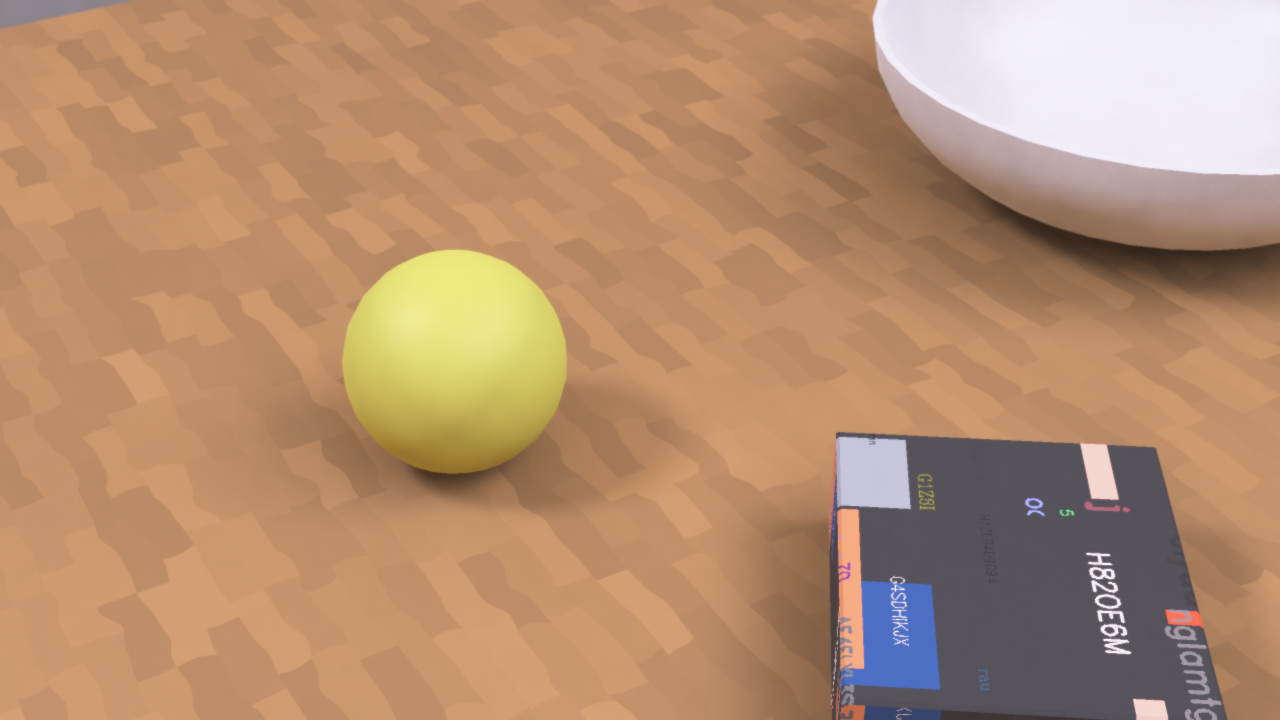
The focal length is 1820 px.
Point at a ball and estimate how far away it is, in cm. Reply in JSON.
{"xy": [454, 361], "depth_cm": 43.5}
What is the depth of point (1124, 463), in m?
0.429
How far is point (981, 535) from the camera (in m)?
0.406
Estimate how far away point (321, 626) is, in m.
0.423
